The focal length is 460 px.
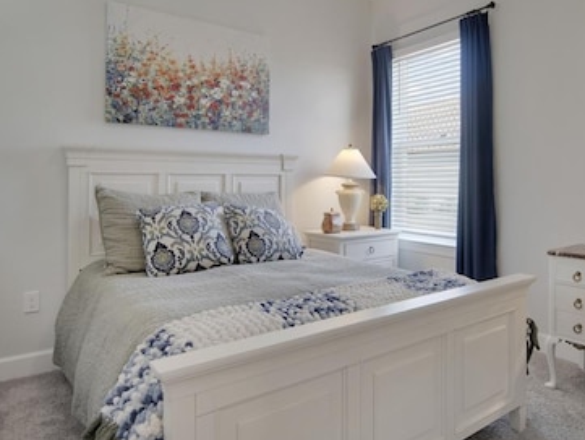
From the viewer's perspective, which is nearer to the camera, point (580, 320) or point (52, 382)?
point (580, 320)

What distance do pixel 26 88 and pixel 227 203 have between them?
129 cm

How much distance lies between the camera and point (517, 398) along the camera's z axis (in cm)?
196

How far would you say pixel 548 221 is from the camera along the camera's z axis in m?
2.83

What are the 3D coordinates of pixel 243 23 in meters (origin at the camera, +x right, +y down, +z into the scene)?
(-0.35, -1.48, 3.49)

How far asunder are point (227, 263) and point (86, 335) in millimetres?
707

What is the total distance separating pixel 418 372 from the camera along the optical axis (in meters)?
1.61

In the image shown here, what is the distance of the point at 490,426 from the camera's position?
2054 millimetres

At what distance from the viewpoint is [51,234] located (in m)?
2.94

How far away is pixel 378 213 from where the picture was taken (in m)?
4.00

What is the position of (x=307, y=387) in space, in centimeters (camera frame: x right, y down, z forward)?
(5, 48, 135)

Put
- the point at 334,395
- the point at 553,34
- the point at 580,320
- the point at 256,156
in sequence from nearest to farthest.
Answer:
the point at 334,395
the point at 580,320
the point at 553,34
the point at 256,156

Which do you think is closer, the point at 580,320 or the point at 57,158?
the point at 580,320

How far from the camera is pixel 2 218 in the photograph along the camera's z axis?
2814 millimetres

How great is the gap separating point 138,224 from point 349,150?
72.4 inches

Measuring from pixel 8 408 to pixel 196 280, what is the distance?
3.89ft

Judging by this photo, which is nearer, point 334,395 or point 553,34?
point 334,395

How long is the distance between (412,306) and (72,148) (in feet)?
7.52

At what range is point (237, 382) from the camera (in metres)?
1.23

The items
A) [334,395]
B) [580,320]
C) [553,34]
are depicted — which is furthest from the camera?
[553,34]

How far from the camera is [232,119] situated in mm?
3452

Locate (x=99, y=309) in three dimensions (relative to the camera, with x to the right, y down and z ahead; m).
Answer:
(-0.82, 0.38, 2.14)

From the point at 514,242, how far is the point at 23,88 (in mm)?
3204
